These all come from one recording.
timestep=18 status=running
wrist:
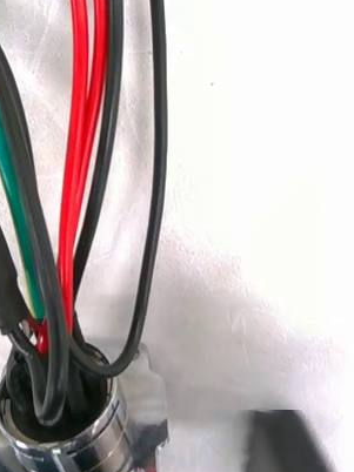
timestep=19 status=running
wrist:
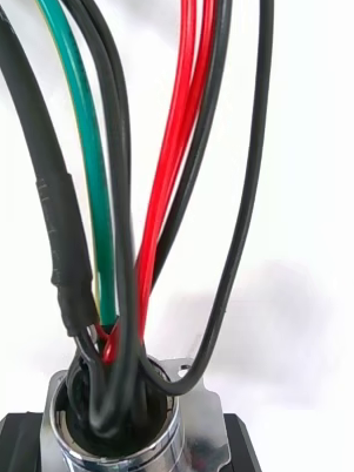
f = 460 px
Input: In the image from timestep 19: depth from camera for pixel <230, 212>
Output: Roughly 0.105 m
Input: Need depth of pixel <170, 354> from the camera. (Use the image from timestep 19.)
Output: Roughly 0.121 m
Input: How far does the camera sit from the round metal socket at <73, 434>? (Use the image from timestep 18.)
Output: Roughly 0.090 m
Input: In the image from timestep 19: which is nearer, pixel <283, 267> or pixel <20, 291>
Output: Pixel <283, 267>
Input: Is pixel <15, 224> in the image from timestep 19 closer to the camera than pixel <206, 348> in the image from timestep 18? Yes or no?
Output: No
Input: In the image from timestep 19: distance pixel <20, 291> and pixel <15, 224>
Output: Roughly 0.020 m
